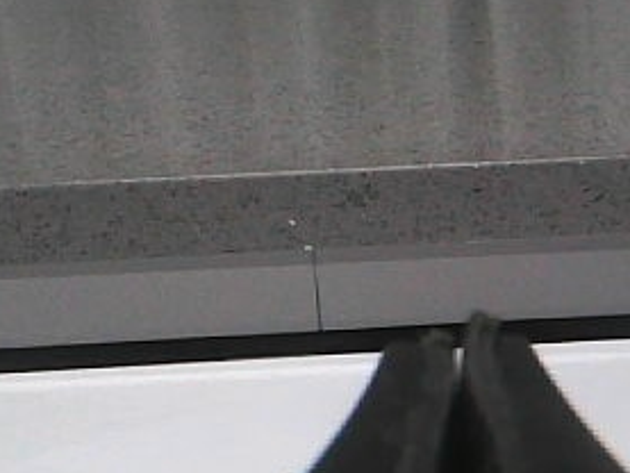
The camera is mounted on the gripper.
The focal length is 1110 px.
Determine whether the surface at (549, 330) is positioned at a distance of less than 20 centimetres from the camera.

no

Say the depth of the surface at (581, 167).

approx. 50.2 centimetres

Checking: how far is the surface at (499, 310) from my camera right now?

approx. 54.7 centimetres

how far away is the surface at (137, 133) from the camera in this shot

approx. 59.9 centimetres

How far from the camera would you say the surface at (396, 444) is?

approx. 9.8 centimetres

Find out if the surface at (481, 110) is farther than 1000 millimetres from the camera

no

